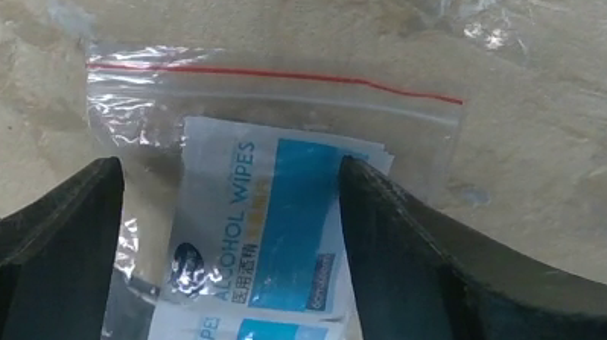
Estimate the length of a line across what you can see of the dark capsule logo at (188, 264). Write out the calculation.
Physical size ≈ 1.4 cm
Opposite edges: (188, 243), (188, 295)
Size in the image = 295 - 243 = 52 px
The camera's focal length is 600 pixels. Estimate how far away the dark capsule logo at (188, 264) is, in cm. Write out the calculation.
Distance from the camera = focal length · physical size / size in the image = 600 · 1.4 / 52 = 16.2 cm
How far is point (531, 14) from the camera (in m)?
0.13
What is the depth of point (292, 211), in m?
0.15
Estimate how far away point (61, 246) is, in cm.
9.7
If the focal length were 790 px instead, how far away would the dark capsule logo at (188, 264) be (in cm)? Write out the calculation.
Distance from the camera = focal length · physical size / size in the image = 790 · 1.4 / 52 = 21.3 cm
